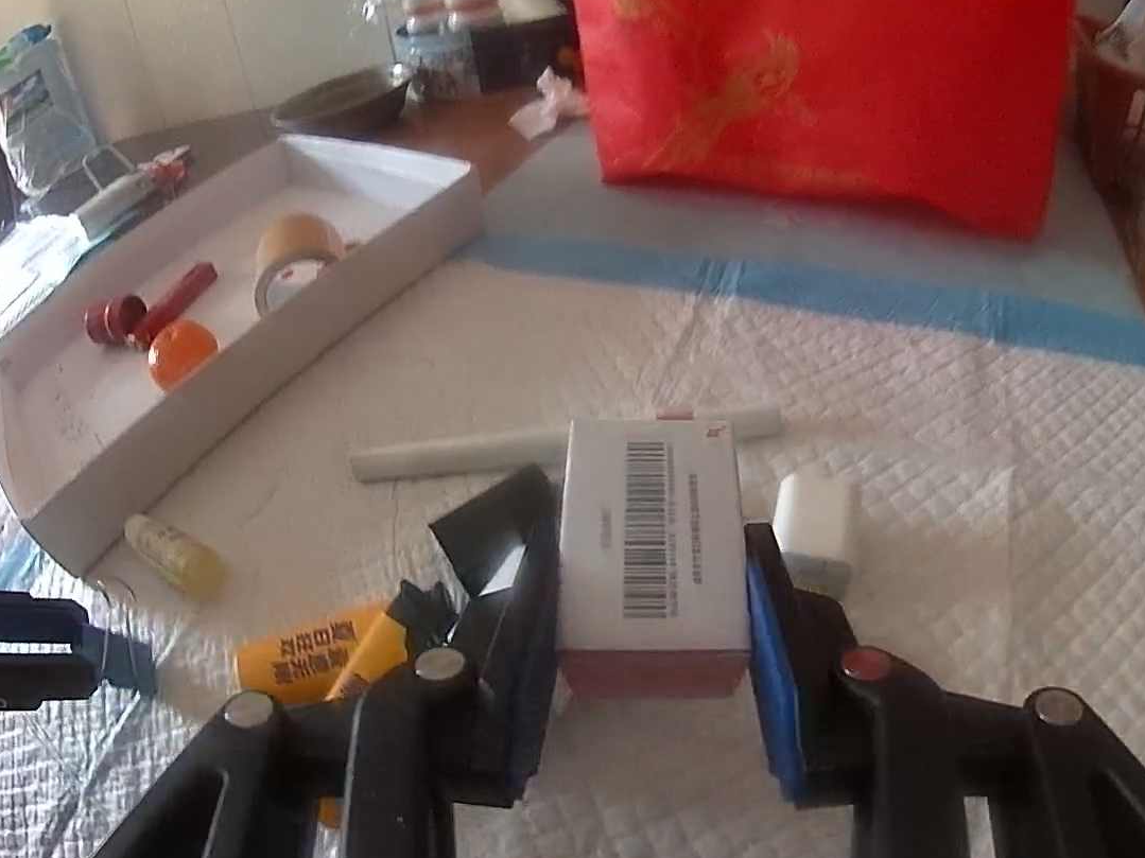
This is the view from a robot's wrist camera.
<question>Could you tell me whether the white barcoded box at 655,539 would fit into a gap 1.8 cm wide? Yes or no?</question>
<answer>No</answer>
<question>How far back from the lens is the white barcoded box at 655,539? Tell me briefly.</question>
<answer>Estimated at 11.0 cm.</answer>
